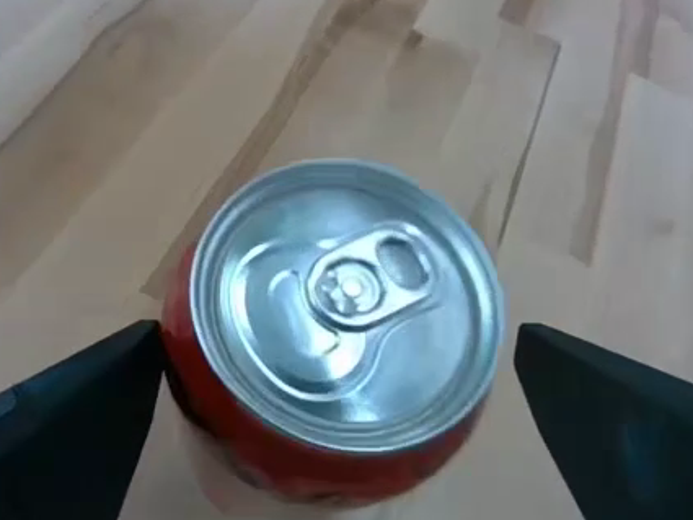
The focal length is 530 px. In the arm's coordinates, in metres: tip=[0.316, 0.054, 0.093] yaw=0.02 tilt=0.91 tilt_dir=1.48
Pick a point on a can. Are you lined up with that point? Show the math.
Can: at (330, 321)
Going straight down, the gripper lands at: (342, 344)
Gap right in the image ≈ -0.006 m
Gap up in the image ≈ -0.002 m
Image right, in the arm's axes = (cos(yaw), sin(yaw)) = (cos(0.02), sin(0.02)) = (1.000, 0.020)
Image up, in the arm's axes = (-sin(yaw), cos(yaw)) = (-0.020, 1.000)
Move = gap right · image right + gap up · image up = -0.006 · (1.000, 0.020) + (-0.002) · (-0.020, 1.000) = (-0.006, -0.002) m
Target = tip + move = (0.316, 0.054) + (-0.006, -0.002) = (0.310, 0.052) m
Length of the move = √((-0.006)² + (-0.002)²) = 0.006 m
Lined up (within 0.02 m)? 0.006 < 0.02, so yes
